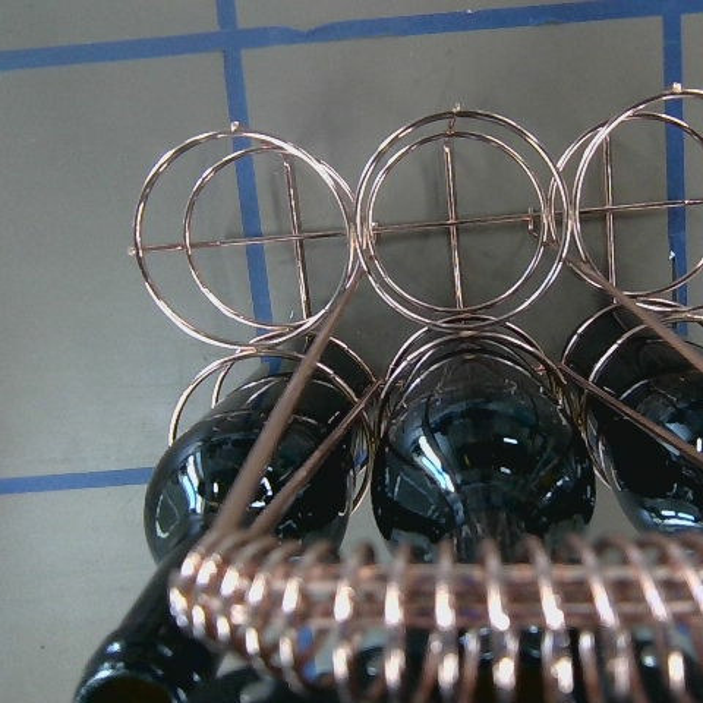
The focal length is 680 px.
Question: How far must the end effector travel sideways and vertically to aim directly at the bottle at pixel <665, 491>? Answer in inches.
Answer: right 2.5 inches, up 0.1 inches

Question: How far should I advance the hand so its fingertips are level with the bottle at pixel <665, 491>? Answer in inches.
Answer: approximately 3.2 inches

